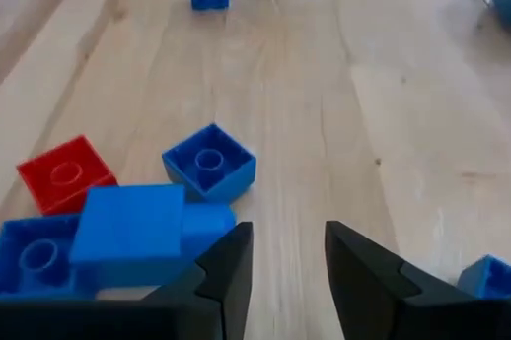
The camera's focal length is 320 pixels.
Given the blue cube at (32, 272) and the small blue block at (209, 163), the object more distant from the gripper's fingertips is the blue cube.
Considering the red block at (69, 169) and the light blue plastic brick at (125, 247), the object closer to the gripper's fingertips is the light blue plastic brick.
